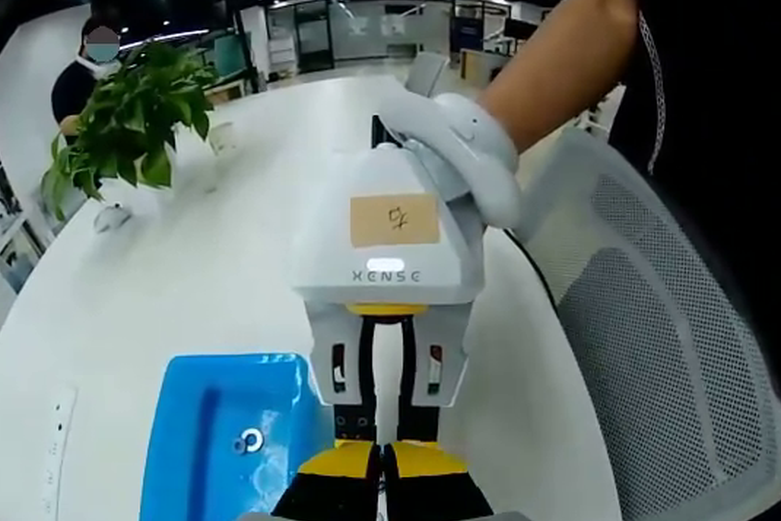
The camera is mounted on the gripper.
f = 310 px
**Question:** Gust hitting the blue container located at (203, 483) on its centre-facing side: would it move right or left in the photo?
**Answer:** Left

**Question:** If the robot turns its camera a little to the left, does the blue container located at (203, 483) move toward the middle of the view?
**Answer:** Yes

